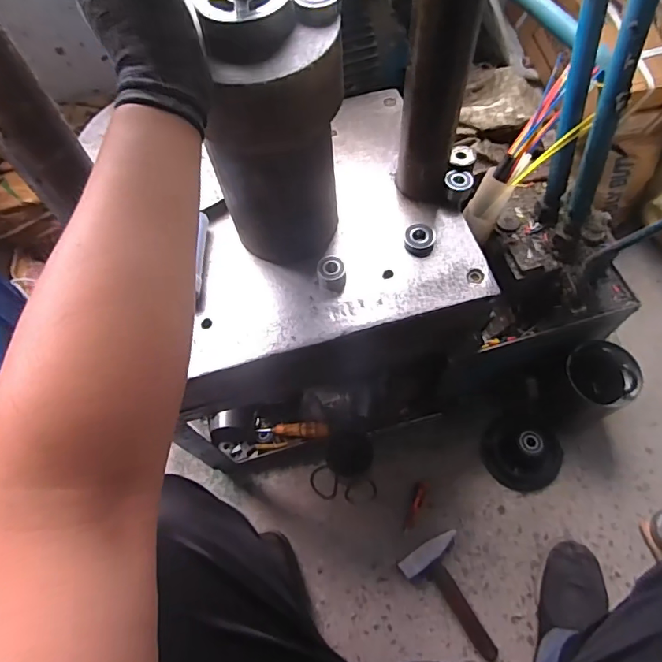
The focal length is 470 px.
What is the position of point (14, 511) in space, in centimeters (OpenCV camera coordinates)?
(-13.6, 7.7, 20.3)

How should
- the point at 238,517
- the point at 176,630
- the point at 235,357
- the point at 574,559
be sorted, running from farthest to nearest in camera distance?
the point at 574,559
the point at 235,357
the point at 238,517
the point at 176,630

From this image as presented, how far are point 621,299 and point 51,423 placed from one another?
80.7cm

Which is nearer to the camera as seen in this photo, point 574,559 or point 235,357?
point 235,357

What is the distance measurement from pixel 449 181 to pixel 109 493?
529 millimetres

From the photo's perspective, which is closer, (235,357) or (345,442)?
(235,357)

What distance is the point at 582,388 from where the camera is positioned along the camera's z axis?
33.07 inches

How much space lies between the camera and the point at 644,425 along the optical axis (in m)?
0.932

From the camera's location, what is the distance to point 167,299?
0.287 meters

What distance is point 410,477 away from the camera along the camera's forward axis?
881 millimetres

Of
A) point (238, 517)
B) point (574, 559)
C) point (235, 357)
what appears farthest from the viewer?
point (574, 559)

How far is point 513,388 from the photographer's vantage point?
90.6 centimetres

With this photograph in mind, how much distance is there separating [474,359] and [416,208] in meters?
0.392

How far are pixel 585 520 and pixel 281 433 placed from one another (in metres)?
0.579

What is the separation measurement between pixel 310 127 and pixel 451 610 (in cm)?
79.2

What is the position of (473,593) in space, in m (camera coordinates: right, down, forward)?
(0.246, 0.453, 0.818)

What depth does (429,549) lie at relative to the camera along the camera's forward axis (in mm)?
826

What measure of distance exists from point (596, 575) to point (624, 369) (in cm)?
35.0

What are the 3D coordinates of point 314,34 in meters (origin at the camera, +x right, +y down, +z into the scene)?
(-0.014, -0.241, 0.385)

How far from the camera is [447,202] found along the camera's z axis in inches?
24.24

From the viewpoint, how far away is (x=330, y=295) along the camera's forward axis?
22.51 inches

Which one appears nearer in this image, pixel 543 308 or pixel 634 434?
pixel 543 308

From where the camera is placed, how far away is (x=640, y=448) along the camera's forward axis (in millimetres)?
914
